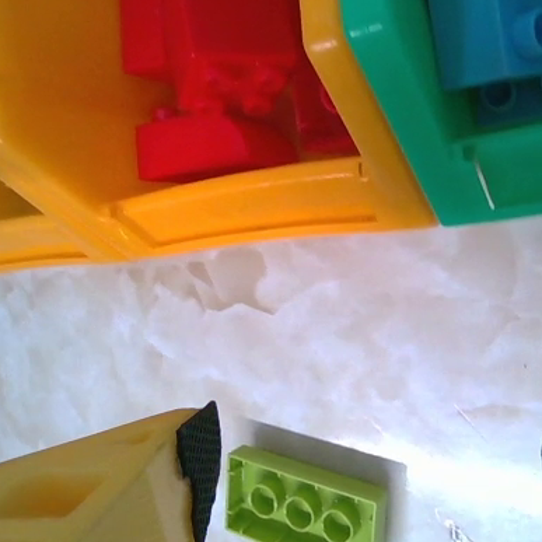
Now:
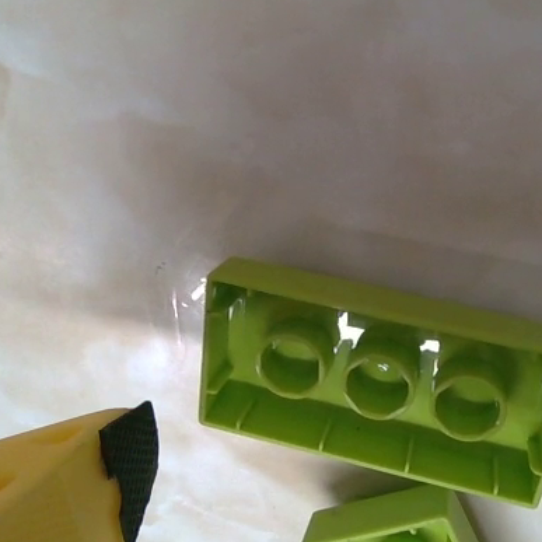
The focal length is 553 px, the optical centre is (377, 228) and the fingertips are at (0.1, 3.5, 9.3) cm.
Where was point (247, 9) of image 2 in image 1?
[249, 335]
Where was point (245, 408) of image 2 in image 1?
[246, 523]
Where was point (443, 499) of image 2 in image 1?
out of view
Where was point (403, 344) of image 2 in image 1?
[310, 492]
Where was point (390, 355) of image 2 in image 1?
[303, 497]
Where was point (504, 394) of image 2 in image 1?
[354, 522]
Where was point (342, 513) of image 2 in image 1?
out of view
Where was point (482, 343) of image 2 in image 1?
[341, 495]
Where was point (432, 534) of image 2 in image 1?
out of view
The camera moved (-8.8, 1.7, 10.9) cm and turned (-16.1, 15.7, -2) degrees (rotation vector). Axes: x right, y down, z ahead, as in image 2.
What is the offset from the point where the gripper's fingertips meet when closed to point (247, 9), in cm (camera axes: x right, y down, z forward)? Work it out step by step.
In image 1: (249, 335)
Lens distortion: small
Without the rotation = (249, 335) rotated by (16.1, -15.7, 2) degrees = (75, 172)
Disparity in x = 75 − 247 = -172 px
Pixels from centre = 75 − 377 = -302 px
Depth = (focal length × move right − pixels from centre × move ahead) / disparity = (553 × (-8.8) − (-302) × 10.9) / (-172) = (-4866.4 − (-3291.8)) / (-172) = -1574.6 / (-172) = 9.2 cm
Right of the camera = (x − centre x) × depth / focal length = (247 − 377) × 9.2 / 553 = -2.2 cm
Down from the camera = (y − centre y) × depth / focal length = (9 − 228) × 9.2 / 553 = -3.6 cm
From the fingertips = (right, down, depth) − fingertips = (-2.2, -3.6, 9.2) − (0.1, 3.5, 9.3) = (-2.3, -7.1, -0.1) cm
Between the fingers? no
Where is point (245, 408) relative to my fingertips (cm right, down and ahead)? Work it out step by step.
In image 1: (246, 523)
Lens distortion: small
Without the rotation = (246, 523) rotated by (16.1, -15.7, 2) degrees = (86, 357)
Disparity in x = 86 − 245 = -159 px
Pixels from centre = 86 − 377 = -291 px
Depth = (focal length × move right − pixels from centre × move ahead) / disparity = (553 × (-8.8) − (-291) × 10.9) / (-159) = (-4866.4 − (-3171.9)) / (-159) = -1694.5 / (-159) = 10.7 cm
Right of the camera = (x − centre x) × depth / focal length = (245 − 377) × 10.7 / 553 = -2.6 cm
Down from the camera = (y − centre y) × depth / focal length = (408 − 228) × 10.7 / 553 = 3.5 cm
From the fingertips = (right, down, depth) − fingertips = (-2.6, 3.5, 10.7) − (0.1, 3.5, 9.3) = (-2.7, 0.0, 1.4) cm
Between the fingers? maybe
